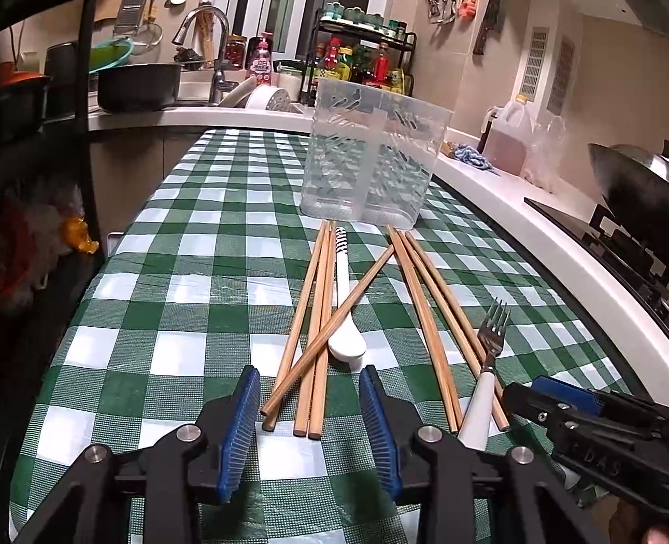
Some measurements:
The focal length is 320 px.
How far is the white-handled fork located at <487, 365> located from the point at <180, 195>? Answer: 35.3 centimetres
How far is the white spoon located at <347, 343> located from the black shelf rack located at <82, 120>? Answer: 81.6 centimetres
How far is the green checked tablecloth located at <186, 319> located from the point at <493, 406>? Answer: 20.4 centimetres
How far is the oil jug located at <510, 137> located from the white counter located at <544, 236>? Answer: 57.9 centimetres
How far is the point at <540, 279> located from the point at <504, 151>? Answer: 60.9 centimetres
